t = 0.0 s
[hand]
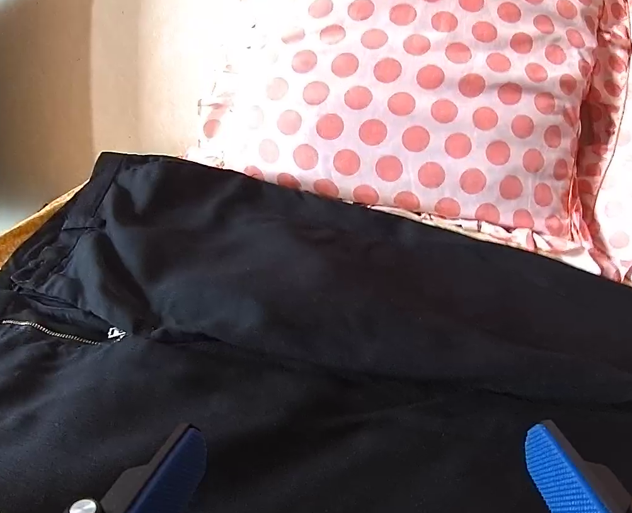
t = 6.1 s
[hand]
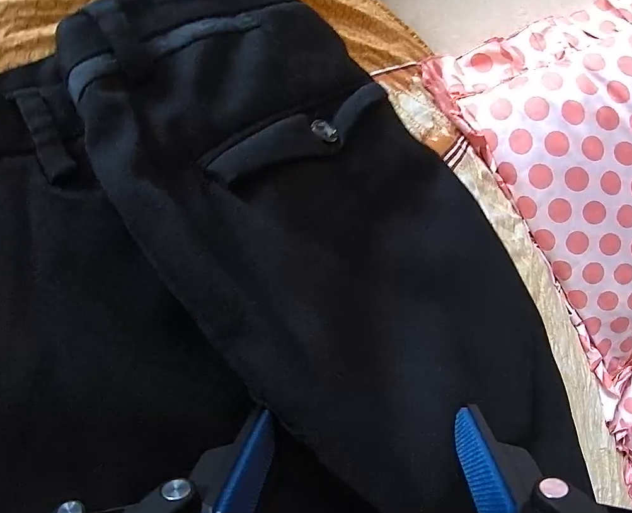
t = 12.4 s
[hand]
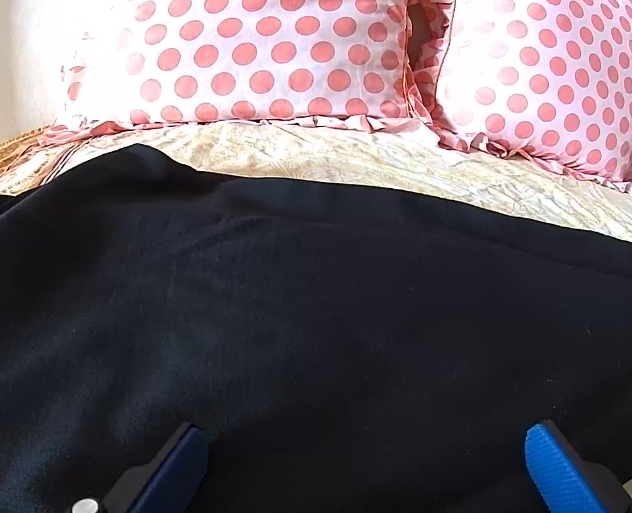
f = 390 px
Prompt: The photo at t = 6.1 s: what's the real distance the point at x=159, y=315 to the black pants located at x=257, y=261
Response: Best guess: 3.5 cm.

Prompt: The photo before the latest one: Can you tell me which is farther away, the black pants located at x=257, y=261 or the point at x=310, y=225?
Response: The point at x=310, y=225 is farther.

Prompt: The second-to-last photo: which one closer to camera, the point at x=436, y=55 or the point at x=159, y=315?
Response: It looks like the point at x=159, y=315 is nearer.

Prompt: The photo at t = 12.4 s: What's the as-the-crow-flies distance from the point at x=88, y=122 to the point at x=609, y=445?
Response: 62.0 cm

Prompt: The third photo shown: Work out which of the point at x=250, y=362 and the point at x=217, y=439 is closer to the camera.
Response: That's the point at x=217, y=439.

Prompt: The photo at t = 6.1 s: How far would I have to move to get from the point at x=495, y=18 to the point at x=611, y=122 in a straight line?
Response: It comes to 22.2 cm.

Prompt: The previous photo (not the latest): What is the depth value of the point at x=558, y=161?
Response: Roughly 35.5 cm from the viewpoint.

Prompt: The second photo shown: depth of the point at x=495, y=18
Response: The point at x=495, y=18 sits about 42.0 cm away.

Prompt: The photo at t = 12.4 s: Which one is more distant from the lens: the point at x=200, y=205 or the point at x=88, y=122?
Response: The point at x=88, y=122, it's more distant.

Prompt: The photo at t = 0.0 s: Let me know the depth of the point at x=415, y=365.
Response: 20.0 cm.

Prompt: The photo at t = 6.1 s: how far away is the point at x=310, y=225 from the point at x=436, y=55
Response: Estimated: 39.9 cm.

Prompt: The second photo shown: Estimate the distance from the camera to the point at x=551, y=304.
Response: The camera is 37.2 cm from the point at x=551, y=304.

